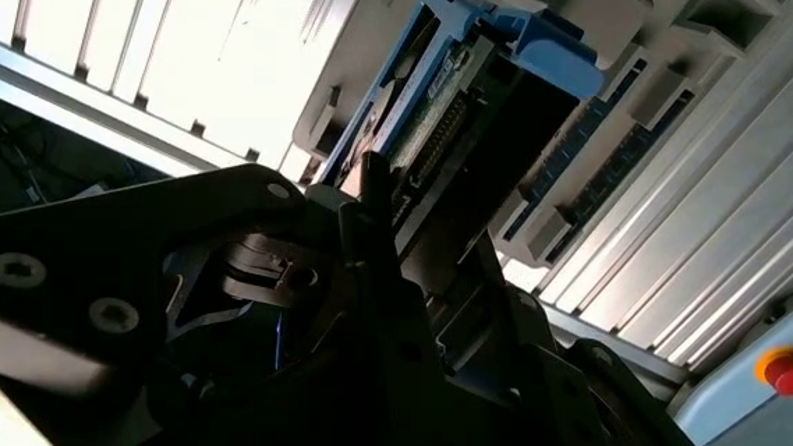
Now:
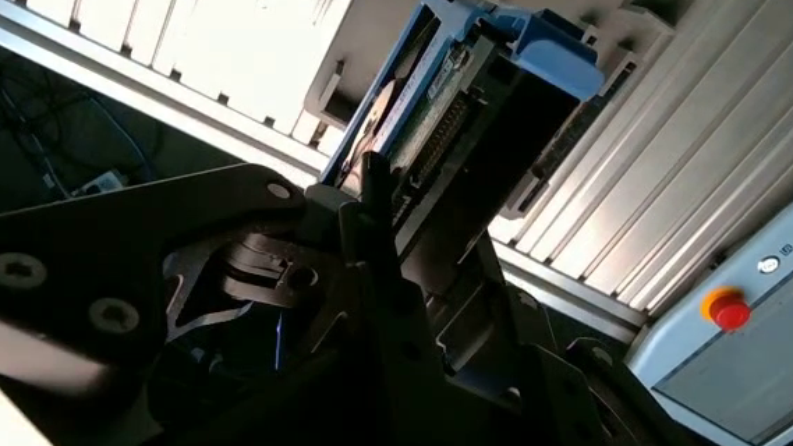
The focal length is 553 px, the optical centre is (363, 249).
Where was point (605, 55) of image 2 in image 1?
[653, 79]
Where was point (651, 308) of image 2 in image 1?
[692, 363]
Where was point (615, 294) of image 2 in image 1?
[652, 348]
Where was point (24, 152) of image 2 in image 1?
[7, 164]
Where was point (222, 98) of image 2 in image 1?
[196, 128]
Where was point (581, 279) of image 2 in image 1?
[614, 331]
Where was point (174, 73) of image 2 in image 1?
[139, 99]
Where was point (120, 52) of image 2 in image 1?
[74, 75]
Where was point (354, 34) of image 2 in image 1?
[352, 55]
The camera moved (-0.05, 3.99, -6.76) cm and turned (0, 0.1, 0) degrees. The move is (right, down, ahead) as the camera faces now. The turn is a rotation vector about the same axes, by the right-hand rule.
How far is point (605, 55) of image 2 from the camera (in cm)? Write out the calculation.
Same point in image 1: (653, 79)
Lens distortion: small
Without the rotation = (653, 79) rotated by (0, -0.1, 0) degrees = (652, 79)
Shift in x = 652 - 605 = 47 px
Pixels from centre = 652 - 363 = 289 px
Depth = (focal length * move right - pixels from centre * move ahead) / shift = (553 * (-0.05) - 289 * (-6.76)) / 47 = (-27.65 - (-1953.64)) / 47 = 1925.99 / 47 = 41.0 cm
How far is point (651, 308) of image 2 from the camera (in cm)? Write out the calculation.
Same point in image 1: (692, 363)
Lens distortion: small
Without the rotation = (692, 363) rotated by (0, -0.1, 0) degrees = (691, 363)
Shift in y = 363 - 308 = 55 px
Pixels from centre = 363 - 249 = 114 px
Depth = (focal length * move down - pixels from centre * move ahead) / shift = (553 * 3.99 - 114 * (-6.76)) / 55 = (2206.47 - (-770.64)) / 55 = 2977.11 / 55 = 54.1 cm
